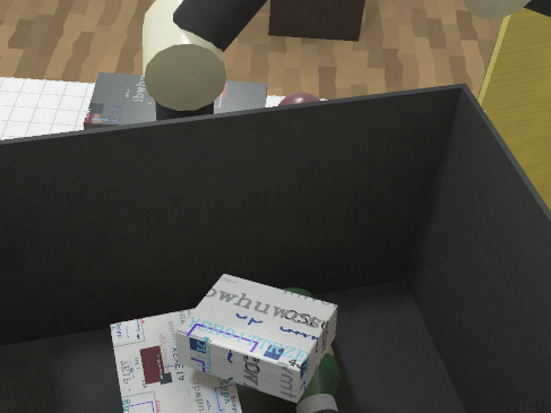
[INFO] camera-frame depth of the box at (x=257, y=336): 49 cm.
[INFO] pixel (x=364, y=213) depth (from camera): 64 cm.
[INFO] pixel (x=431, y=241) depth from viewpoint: 65 cm.
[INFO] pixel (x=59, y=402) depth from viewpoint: 61 cm.
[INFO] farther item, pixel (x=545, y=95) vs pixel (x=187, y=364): Pixel (x=545, y=95).
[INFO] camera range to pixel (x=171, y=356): 53 cm.
